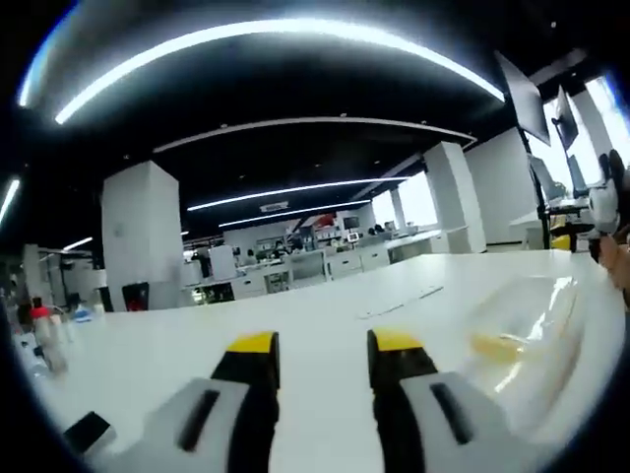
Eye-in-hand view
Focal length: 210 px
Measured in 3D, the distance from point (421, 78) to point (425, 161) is 9.2 feet.
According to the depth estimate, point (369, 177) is 16.6 feet from the camera.
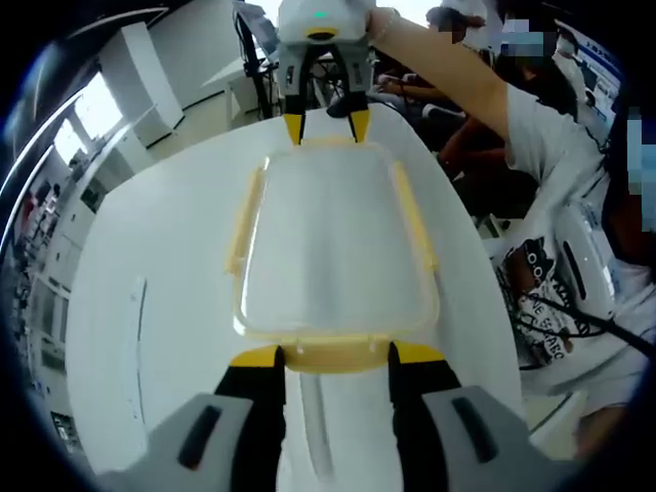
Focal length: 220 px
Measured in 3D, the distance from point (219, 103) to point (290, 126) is 13.7 feet.
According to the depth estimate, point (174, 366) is 0.7 feet from the camera.
